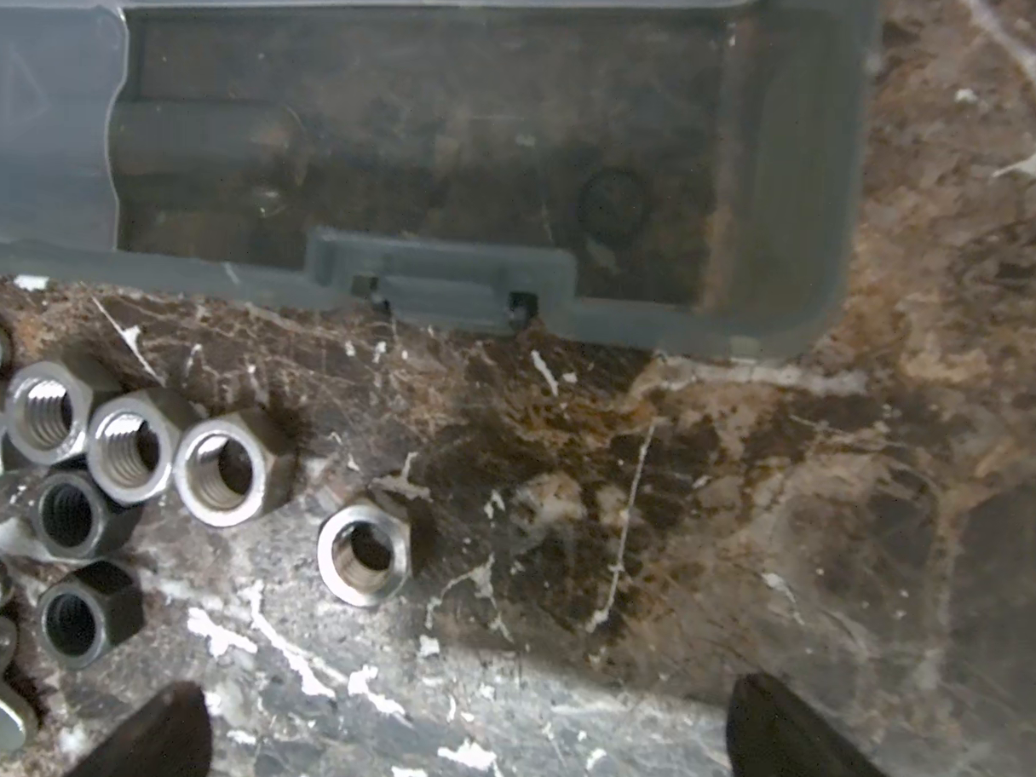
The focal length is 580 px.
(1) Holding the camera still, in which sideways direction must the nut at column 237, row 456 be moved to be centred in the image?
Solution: right
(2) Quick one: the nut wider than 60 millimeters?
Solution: no
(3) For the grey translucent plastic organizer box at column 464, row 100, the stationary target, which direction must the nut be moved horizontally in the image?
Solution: right
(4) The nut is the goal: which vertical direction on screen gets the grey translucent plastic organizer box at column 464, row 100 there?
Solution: down
